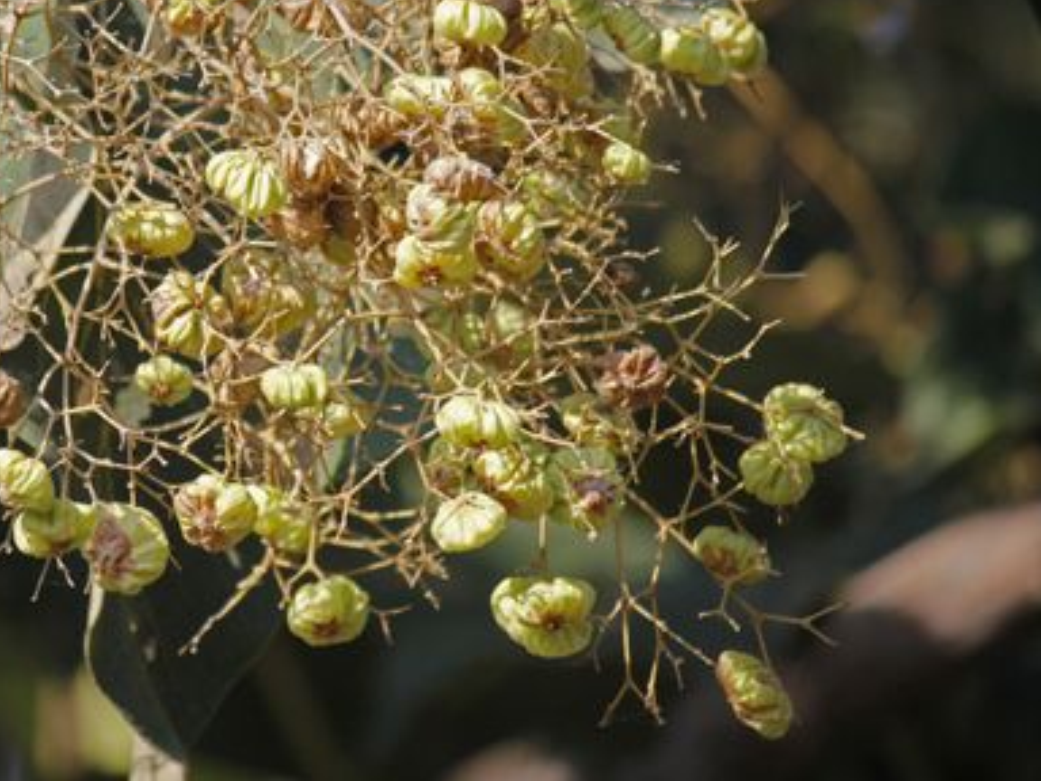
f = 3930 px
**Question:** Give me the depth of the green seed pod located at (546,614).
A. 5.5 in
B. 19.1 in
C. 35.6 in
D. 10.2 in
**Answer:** C.

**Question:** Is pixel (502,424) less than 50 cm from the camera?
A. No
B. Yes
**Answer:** A.

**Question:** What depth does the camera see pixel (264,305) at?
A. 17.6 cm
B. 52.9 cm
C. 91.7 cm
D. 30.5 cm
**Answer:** C.

